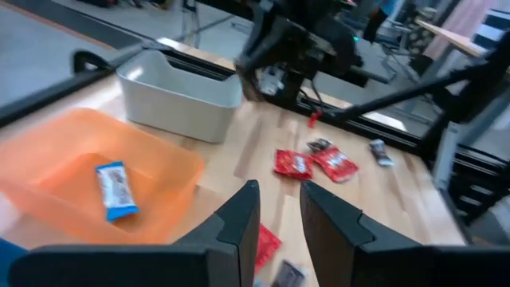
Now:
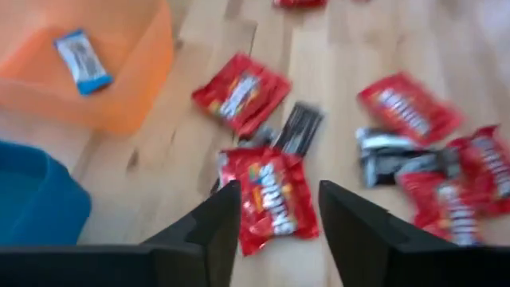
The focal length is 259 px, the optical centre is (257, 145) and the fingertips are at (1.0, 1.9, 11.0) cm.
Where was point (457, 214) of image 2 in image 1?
out of view
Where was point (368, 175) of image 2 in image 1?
out of view
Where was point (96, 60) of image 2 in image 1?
[128, 190]
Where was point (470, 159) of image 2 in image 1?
out of view
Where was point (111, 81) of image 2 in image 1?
[137, 213]
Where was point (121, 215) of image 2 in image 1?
out of view
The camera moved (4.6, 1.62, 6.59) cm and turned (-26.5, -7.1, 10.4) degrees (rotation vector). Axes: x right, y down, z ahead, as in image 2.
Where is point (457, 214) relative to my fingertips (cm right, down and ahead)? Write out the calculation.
Match in image 1: out of view, so can't triangulate
Depth by eye ≈ 19.9 cm
Right of the camera ≈ 15.6 cm
Down from the camera ≈ 5.4 cm
Offset = (right, down, depth) − fingertips = (15.6, 5.4, 19.9) − (1.0, 1.9, 11.0) = (14.6, 3.5, 8.9) cm
If I closed now, would that point be between the fingertips? no
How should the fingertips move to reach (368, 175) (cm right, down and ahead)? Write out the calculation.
Match in image 1: out of view, so can't triangulate
Depth by eye ≈ 22.4 cm
Right of the camera = (x − centre x) × depth / focal length = (368 − 257) × 22.4 / 259 = 9.6 cm
Down from the camera = (y − centre y) × depth / focal length = (175 − 145) × 22.4 / 259 = 2.6 cm
Offset = (right, down, depth) − fingertips = (9.6, 2.6, 22.4) − (1.0, 1.9, 11.0) = (8.6, 0.7, 11.4) cm
If I closed now, would that point be between the fingertips? no
